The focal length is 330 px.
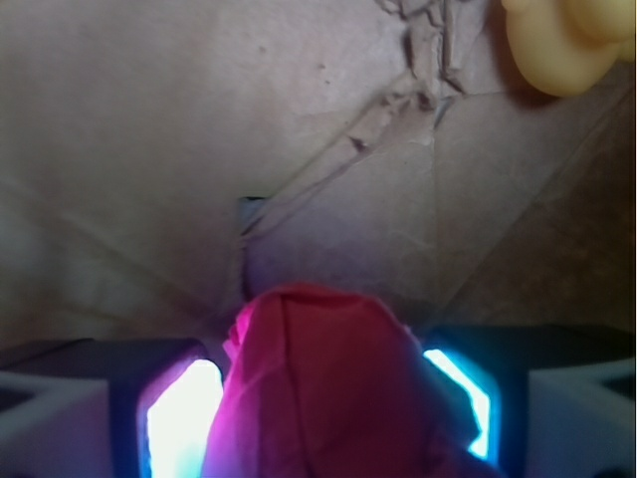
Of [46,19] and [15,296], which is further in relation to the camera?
[15,296]

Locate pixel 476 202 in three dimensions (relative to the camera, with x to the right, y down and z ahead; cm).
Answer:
(4.4, -1.0, 8.2)

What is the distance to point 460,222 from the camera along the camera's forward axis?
0.274 feet

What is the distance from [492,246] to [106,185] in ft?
0.320

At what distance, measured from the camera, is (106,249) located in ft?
0.261

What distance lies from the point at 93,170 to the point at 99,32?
1.16 inches

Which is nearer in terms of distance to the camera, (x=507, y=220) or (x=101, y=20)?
(x=101, y=20)

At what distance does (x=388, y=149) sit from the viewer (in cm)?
7.7

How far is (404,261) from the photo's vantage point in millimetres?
85

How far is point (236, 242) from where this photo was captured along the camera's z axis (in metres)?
0.082

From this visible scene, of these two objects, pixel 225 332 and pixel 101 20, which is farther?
pixel 225 332

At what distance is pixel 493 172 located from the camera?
80 millimetres

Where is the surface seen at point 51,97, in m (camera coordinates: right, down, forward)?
(-0.055, -0.032, 0.066)

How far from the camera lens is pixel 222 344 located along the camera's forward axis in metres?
0.089

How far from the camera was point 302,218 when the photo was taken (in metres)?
0.081

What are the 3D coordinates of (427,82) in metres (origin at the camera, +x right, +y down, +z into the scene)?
(0.028, -0.036, 0.072)

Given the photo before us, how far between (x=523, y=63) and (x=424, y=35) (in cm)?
2.2

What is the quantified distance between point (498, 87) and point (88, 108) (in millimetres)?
93

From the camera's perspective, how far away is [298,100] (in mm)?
72

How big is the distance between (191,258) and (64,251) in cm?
3.2
